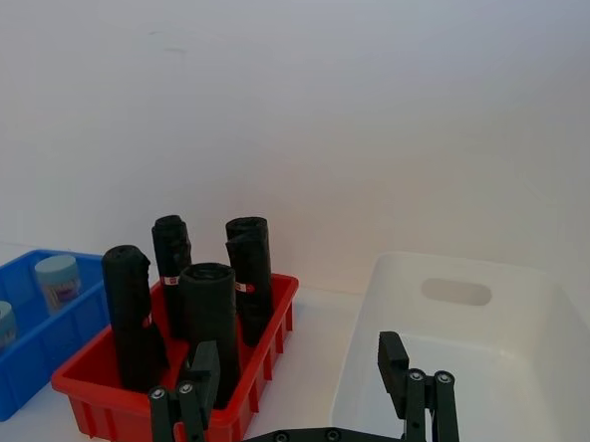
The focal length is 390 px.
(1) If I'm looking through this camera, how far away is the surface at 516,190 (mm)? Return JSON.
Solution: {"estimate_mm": 491}
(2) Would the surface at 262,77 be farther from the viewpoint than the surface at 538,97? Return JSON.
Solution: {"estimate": true}
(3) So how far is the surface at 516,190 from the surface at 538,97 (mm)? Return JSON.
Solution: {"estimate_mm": 112}
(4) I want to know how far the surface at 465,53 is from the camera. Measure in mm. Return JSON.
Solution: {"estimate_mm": 452}
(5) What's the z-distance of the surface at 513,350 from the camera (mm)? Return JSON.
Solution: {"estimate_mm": 455}
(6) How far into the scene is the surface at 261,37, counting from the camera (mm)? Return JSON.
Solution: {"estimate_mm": 509}
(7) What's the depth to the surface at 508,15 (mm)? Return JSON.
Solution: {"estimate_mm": 428}
